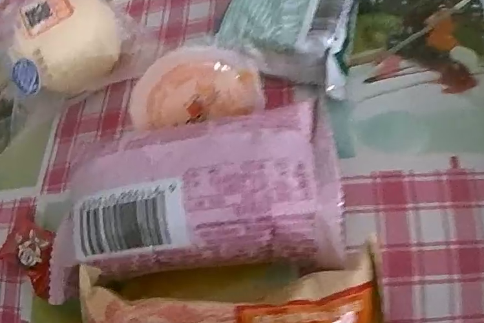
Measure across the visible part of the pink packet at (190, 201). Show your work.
Physical size ≈ 4.5 cm
Opposite edges: (181, 126), (198, 265)
Apparent size = √((198 - 181)² + (265 - 126)²) = 140 px
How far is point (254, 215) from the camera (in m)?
0.115
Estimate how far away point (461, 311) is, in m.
0.120
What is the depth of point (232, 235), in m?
0.117
